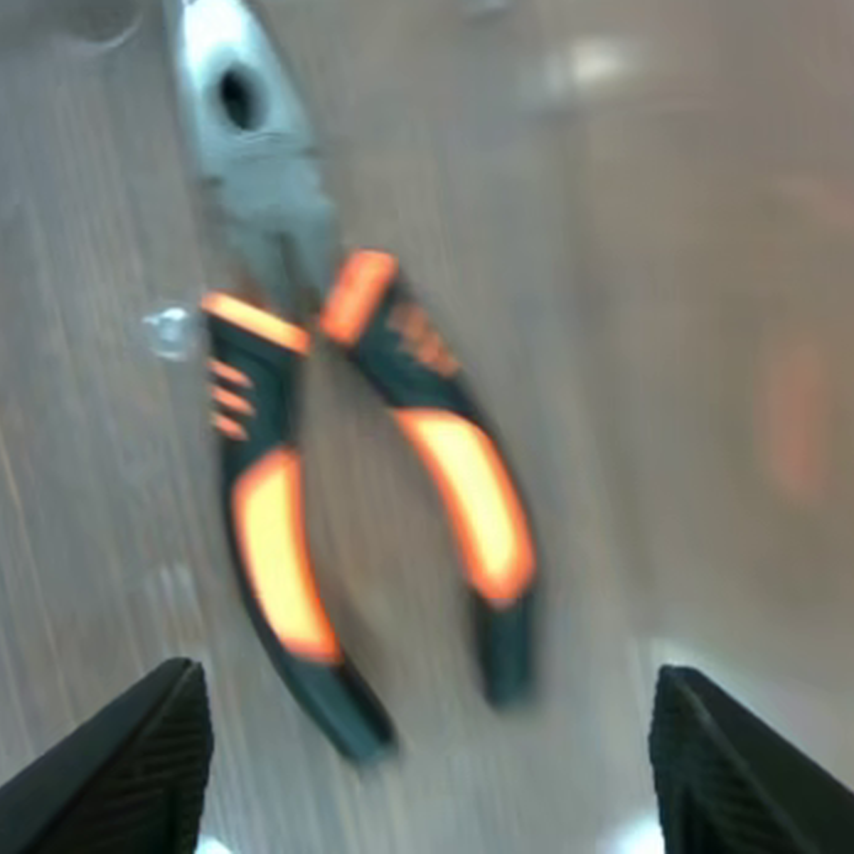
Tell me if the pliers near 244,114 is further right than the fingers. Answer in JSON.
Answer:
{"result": false}
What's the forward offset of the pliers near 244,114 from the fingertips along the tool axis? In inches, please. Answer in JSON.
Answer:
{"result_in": 3.2}
